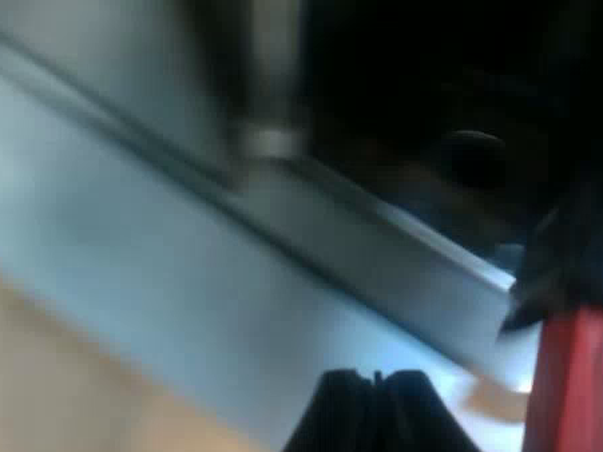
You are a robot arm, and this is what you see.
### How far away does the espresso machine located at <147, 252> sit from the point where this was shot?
The picture puts the espresso machine located at <147, 252> at a depth of 25.0 cm.

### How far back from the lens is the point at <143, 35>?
The picture puts the point at <143, 35> at a depth of 26.6 cm.

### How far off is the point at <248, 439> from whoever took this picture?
Relative to the camera, the point at <248, 439> sits at a depth of 23.6 cm.

